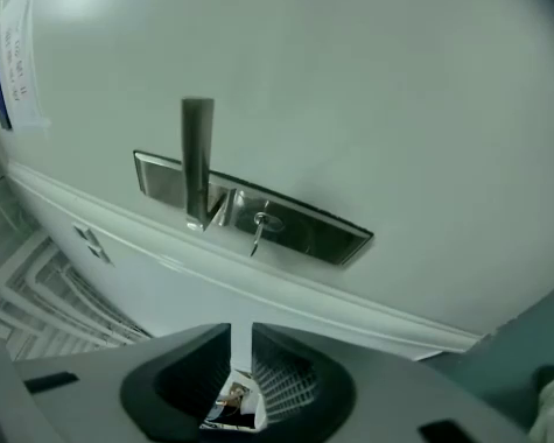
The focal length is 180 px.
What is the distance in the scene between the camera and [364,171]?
0.594 feet

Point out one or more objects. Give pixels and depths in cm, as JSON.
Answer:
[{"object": "lock plate", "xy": [321, 237], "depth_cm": 22.9}, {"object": "lever handle", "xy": [196, 157], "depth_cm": 12.8}]

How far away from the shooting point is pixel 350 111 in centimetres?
14.8

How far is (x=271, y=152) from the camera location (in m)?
0.183

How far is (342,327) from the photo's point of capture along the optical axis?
360mm

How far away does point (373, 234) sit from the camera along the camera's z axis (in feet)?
0.740

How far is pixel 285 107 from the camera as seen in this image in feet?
0.504

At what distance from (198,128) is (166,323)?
1344 mm

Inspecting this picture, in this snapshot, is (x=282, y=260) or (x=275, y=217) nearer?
(x=275, y=217)

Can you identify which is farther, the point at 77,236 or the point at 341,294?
the point at 77,236

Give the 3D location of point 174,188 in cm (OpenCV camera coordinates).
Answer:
(-13.8, -4.8, 21.3)

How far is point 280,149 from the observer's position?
0.590ft

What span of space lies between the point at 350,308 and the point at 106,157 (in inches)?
20.98

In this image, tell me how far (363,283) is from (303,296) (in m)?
0.113

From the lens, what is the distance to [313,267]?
0.933 ft

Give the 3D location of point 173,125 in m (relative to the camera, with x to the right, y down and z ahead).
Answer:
(-0.115, -0.116, 0.169)

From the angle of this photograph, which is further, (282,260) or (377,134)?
(282,260)

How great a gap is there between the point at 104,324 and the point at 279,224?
263.6 centimetres
